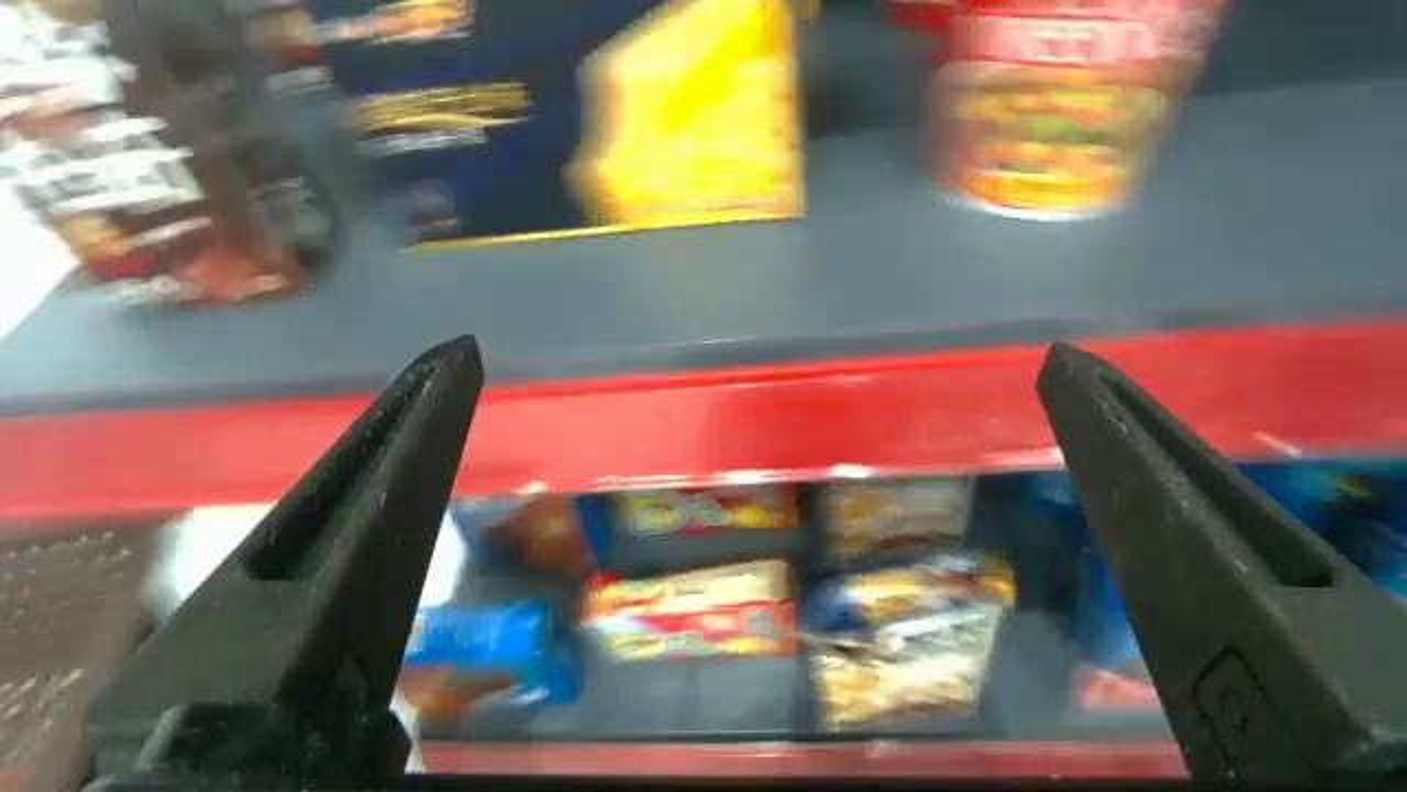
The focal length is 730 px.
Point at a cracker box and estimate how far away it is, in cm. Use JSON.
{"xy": [568, 117], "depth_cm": 25.0}
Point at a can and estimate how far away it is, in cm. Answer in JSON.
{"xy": [1067, 73], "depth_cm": 21.3}
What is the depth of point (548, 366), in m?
0.241
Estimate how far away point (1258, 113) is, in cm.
28.9
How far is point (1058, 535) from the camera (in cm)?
58.4
